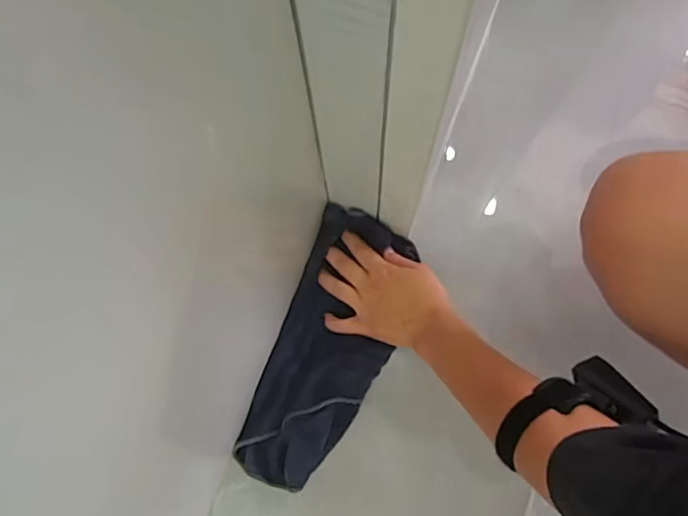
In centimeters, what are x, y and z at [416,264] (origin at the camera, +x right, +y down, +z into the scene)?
(8.0, 0.8, 60.5)

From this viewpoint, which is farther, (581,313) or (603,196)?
(581,313)

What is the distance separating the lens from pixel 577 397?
42.0 cm

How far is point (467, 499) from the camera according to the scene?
601 mm

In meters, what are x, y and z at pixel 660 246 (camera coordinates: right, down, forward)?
(0.237, -0.009, 0.410)

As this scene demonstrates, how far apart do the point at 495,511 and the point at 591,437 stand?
0.870 feet

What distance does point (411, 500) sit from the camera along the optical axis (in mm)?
602

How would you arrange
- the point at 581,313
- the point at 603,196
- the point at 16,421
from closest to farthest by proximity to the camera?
the point at 603,196 < the point at 16,421 < the point at 581,313

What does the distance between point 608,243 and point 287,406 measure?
1.205 ft

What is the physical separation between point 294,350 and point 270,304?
0.061 metres

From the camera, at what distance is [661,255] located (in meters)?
0.410

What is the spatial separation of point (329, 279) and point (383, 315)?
81 mm

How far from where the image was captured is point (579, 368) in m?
0.463

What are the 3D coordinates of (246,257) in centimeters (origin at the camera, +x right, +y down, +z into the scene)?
(-11.4, -0.1, 63.5)

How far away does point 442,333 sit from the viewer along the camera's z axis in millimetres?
513

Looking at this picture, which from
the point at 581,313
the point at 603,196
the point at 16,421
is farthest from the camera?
the point at 581,313

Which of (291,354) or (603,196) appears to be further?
(291,354)

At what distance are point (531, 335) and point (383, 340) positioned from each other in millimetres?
175

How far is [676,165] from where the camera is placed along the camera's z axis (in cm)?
42.3

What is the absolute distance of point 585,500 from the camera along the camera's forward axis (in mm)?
355

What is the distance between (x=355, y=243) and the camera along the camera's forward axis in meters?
0.630

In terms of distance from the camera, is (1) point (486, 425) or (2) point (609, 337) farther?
(2) point (609, 337)

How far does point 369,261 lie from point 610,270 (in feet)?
0.830
